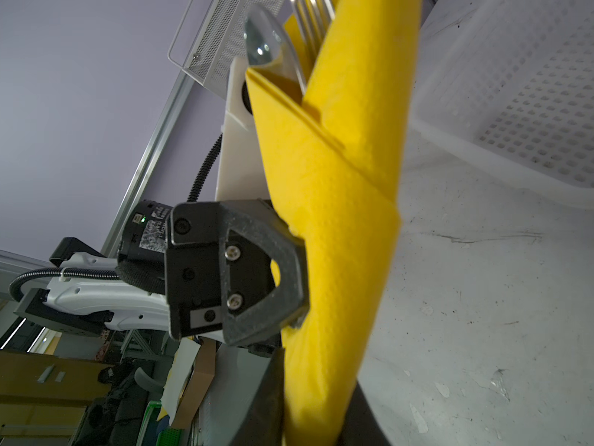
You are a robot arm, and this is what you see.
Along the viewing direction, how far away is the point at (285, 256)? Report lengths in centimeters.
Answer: 7.3cm
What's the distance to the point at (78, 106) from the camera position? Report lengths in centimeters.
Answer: 50.0cm
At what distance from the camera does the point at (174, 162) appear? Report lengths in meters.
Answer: 0.585m
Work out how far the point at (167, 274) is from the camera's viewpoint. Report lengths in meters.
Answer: 0.133m
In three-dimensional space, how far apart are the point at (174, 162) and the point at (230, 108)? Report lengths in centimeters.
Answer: 52.0cm
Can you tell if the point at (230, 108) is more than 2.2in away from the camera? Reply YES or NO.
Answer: YES
